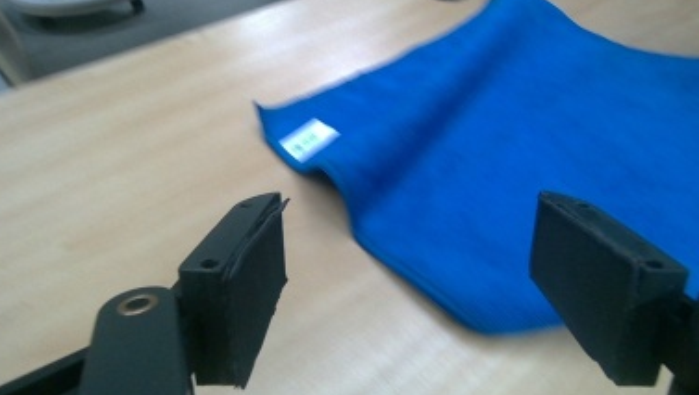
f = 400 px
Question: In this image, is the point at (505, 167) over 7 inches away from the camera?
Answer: Yes.

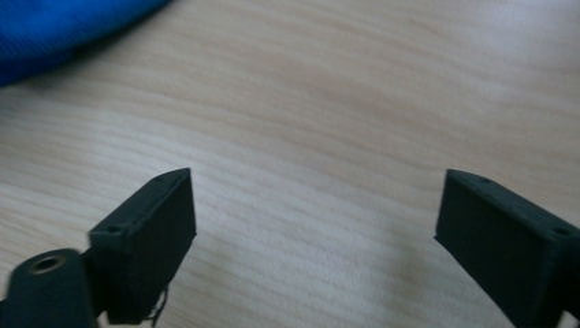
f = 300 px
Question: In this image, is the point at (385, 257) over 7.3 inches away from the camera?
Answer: No.

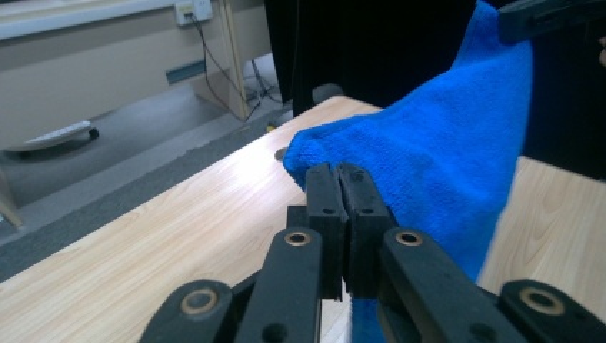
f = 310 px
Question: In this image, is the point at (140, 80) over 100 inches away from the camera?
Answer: No.

